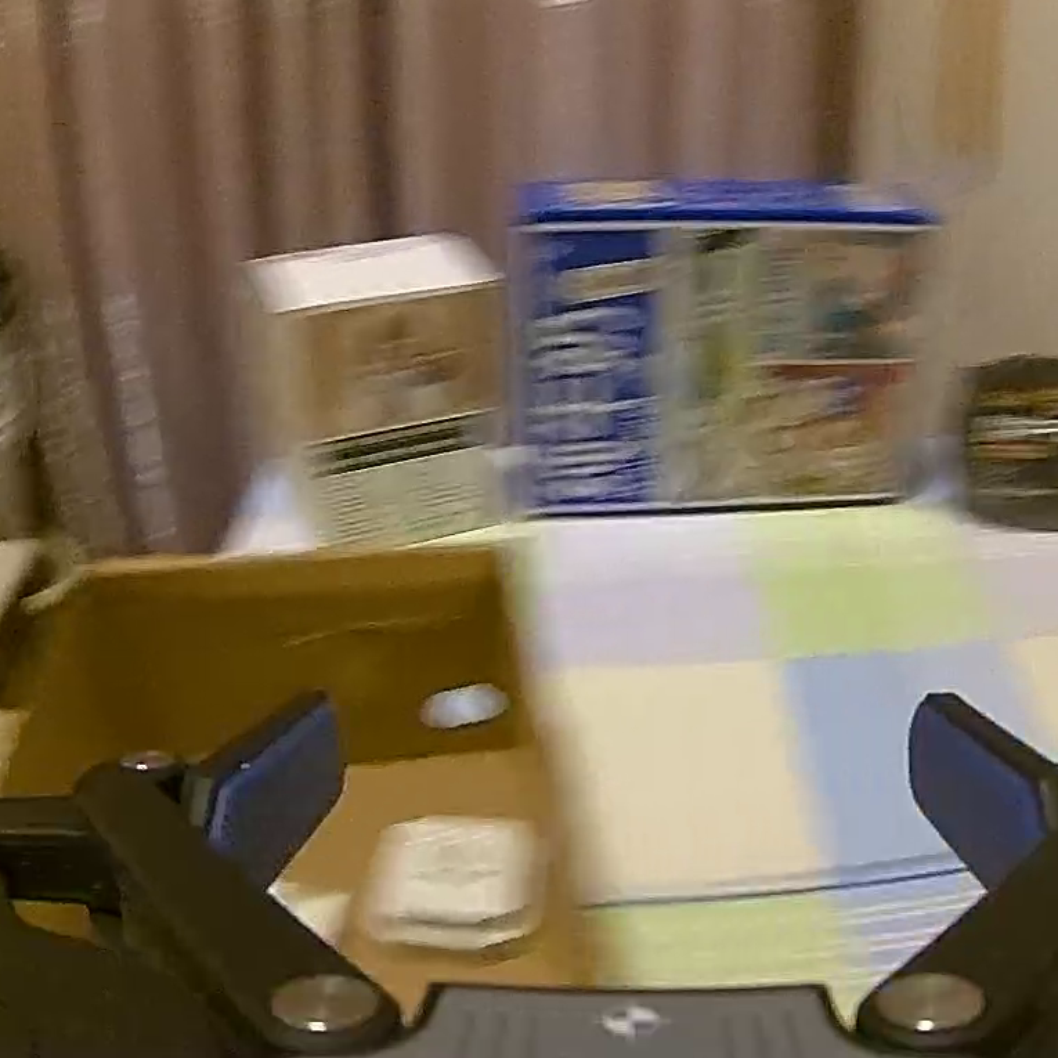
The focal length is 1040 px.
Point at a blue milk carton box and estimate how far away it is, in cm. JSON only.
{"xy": [714, 340], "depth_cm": 69.7}
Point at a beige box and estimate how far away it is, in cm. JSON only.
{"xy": [375, 347], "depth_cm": 63.6}
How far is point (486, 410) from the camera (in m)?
0.693
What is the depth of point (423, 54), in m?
1.441
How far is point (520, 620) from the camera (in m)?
0.451
